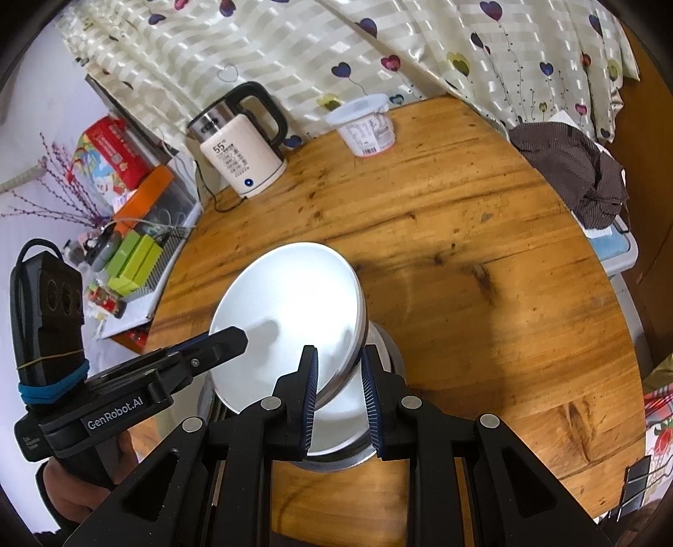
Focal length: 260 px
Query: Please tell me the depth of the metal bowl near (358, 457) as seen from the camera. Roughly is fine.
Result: Estimated at 14 centimetres.
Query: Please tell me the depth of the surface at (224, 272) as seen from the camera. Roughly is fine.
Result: Estimated at 43 centimetres.
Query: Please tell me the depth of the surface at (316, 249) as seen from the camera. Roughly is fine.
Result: Estimated at 16 centimetres.
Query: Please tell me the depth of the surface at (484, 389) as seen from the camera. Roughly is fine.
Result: Estimated at 16 centimetres.
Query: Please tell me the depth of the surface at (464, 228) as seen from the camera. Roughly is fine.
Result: Estimated at 25 centimetres.
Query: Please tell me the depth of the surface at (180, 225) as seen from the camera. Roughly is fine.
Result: Estimated at 75 centimetres.
